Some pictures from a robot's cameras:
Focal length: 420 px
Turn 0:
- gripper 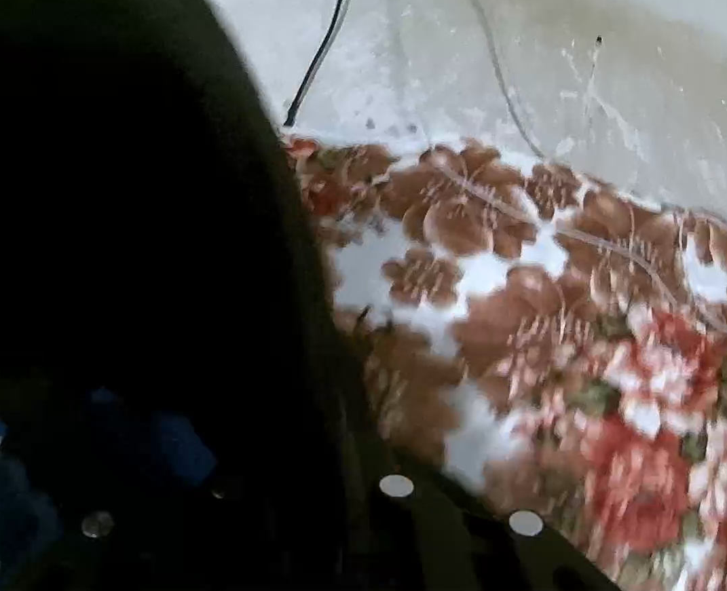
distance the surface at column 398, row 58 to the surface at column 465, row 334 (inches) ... 15
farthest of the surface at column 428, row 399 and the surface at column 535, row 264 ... surface at column 535, row 264
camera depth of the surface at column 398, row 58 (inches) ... 20
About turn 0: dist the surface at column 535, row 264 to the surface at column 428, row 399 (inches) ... 8
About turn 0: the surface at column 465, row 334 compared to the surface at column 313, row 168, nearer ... surface at column 465, row 334
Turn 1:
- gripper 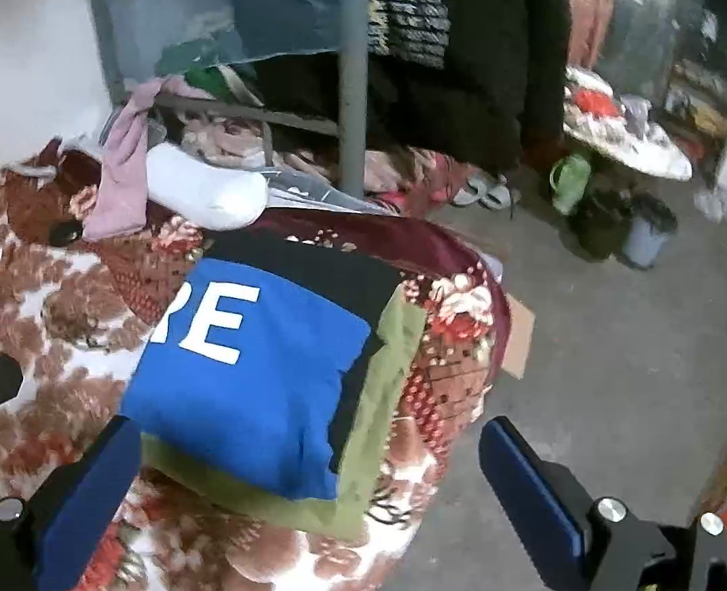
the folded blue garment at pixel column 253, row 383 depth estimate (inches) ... 18
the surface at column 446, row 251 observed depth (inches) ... 27
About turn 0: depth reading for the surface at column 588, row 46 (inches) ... 16
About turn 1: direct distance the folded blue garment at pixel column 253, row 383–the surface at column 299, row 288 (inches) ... 6
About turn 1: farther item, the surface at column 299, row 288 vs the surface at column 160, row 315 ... surface at column 160, row 315
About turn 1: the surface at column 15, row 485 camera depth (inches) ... 16
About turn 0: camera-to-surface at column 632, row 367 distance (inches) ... 14
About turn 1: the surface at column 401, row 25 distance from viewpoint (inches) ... 29
